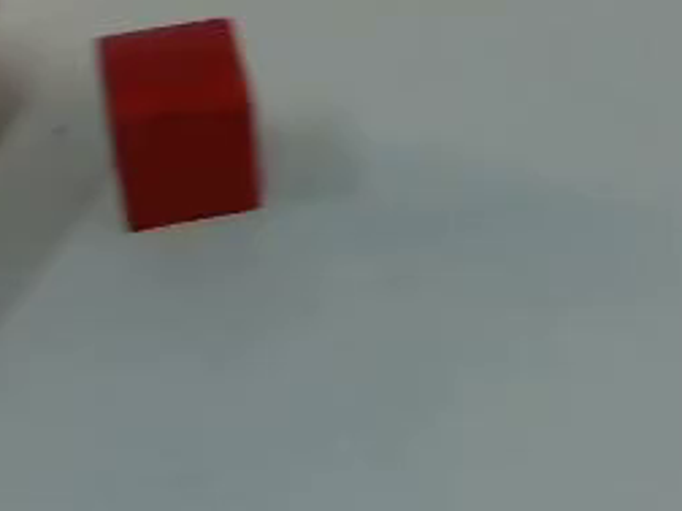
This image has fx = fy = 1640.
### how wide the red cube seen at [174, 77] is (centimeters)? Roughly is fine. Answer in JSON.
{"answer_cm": 5}

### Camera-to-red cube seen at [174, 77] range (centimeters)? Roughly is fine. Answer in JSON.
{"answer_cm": 56}

